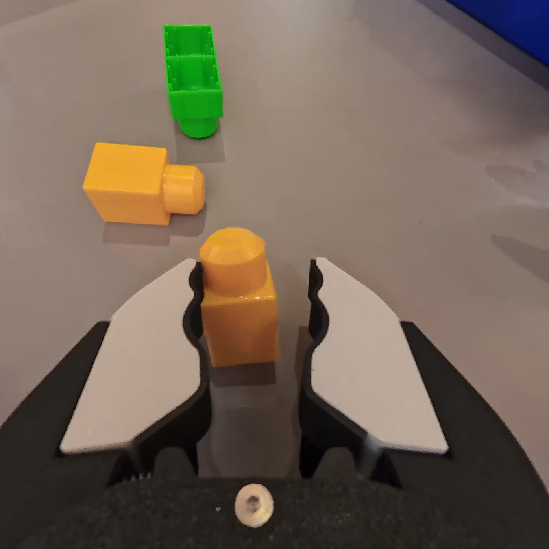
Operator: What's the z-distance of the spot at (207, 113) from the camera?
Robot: The depth is 8 in.
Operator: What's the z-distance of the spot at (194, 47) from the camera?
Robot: The depth is 9 in.
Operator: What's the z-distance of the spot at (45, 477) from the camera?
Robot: The depth is 2 in.
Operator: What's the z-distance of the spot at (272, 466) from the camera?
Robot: The depth is 6 in.
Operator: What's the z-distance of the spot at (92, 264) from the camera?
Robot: The depth is 7 in.
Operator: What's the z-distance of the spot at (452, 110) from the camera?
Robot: The depth is 10 in.
